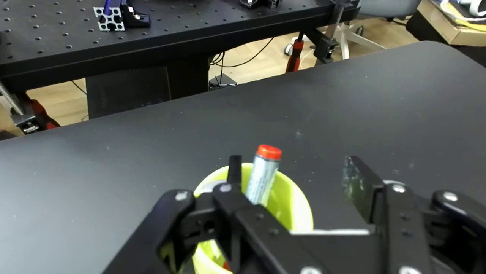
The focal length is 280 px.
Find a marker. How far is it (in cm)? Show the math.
Position in the image: (265, 161)
Edge pixels: (251, 171), (274, 178)
Size in pixels = √((274 − 251)² + (178 − 171)²) = 24 px
Actual size ≈ 1.7 cm
Depth = focal length × actual size / size in pixels = 280 × 1.7 / 24 = 19.8 cm
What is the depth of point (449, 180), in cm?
34.7
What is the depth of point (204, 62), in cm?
50.7
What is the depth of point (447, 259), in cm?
11.1
